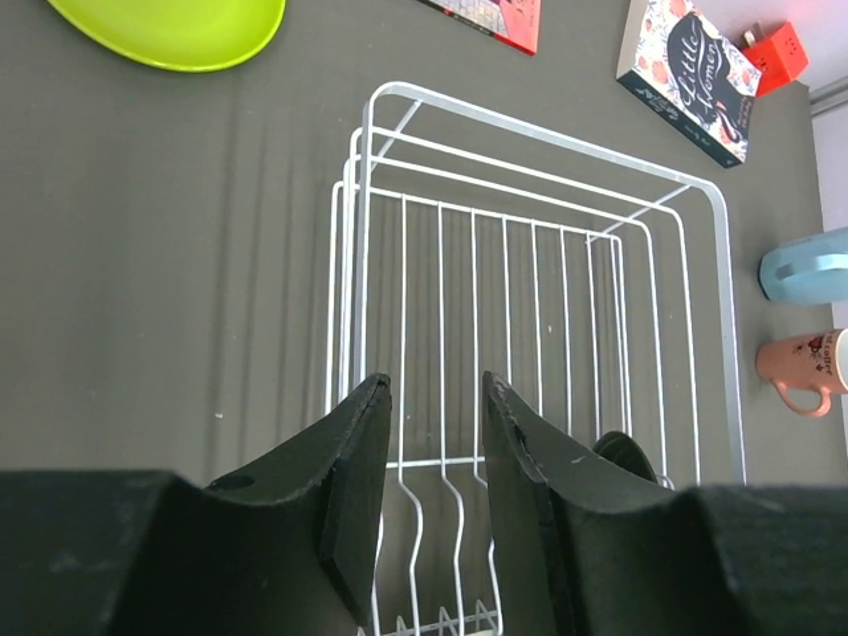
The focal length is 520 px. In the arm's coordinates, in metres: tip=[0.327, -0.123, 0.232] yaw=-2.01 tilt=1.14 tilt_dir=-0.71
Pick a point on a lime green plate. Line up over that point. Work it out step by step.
Lime green plate: pixel (195, 36)
Where the gripper would land: (271, 406)
Offset right in the image ≈ -0.067 m
Offset up in the image ≈ 0.232 m
Image right, in the arm's axes = (cos(yaw), sin(yaw)) = (cos(-2.01), sin(-2.01)) = (-0.425, -0.905)
Image up, in the arm's axes = (-sin(yaw), cos(yaw)) = (0.905, -0.425)
Move = offset right × image right + offset up × image up = -0.067 × (-0.425, -0.905) + 0.232 × (0.905, -0.425) = (0.238, -0.038) m
Goal = tip + move = (0.327, -0.123) + (0.238, -0.038) = (0.565, -0.161) m
Distance to move = √(0.238² + (-0.038)²) = 0.241 m
Lined up before moving (within 0.02 m)? 0.241 ≥ 0.02, so no
